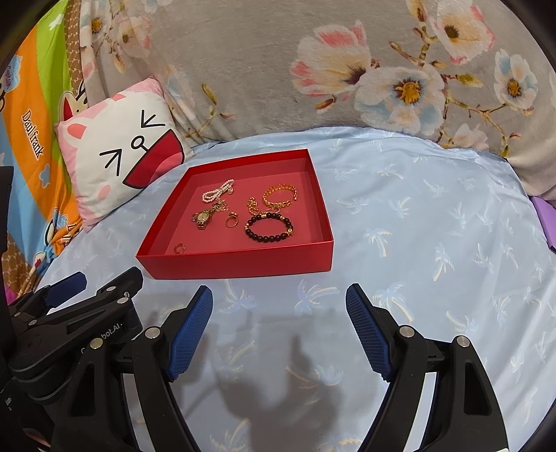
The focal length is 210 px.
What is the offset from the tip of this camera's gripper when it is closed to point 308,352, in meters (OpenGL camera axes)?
(0.026, -0.074, -0.050)

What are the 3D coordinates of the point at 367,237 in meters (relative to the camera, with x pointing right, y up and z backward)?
(0.118, -0.005, -0.271)

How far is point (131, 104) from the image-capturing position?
389 millimetres

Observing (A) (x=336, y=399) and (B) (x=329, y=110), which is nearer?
(A) (x=336, y=399)

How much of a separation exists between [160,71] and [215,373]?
0.711 metres

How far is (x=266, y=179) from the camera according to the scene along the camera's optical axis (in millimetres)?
403

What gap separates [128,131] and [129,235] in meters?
0.271

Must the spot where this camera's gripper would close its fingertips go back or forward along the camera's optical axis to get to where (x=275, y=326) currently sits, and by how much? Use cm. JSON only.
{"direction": "forward", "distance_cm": 7.4}

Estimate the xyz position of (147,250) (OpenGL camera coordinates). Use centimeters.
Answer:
(-17.9, -2.2, -25.3)

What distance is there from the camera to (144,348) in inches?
2.37

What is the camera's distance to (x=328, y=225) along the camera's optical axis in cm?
22.5

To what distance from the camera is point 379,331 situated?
0.074m

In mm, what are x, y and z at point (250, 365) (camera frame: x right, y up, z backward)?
(-27, -124, -175)

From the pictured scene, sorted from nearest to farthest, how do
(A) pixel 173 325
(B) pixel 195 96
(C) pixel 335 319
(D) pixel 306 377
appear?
1. (A) pixel 173 325
2. (D) pixel 306 377
3. (C) pixel 335 319
4. (B) pixel 195 96

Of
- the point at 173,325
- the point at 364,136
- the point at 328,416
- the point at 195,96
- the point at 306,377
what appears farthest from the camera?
the point at 195,96

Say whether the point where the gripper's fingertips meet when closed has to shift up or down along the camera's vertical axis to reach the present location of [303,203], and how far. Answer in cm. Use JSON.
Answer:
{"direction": "up", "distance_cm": 8.4}

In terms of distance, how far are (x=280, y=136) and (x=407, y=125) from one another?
31.3cm

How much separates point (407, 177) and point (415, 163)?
0.053 m

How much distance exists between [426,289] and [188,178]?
434 millimetres

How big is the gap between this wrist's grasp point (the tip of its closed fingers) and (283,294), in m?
0.104

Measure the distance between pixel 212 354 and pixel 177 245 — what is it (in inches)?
7.03

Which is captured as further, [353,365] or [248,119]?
[248,119]

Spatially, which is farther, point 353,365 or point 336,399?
point 353,365

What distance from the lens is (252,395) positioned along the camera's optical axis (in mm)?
152

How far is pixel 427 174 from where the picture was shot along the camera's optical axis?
1.083 ft

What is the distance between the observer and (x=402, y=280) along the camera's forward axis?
21.6 cm

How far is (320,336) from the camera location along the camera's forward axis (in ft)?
0.621
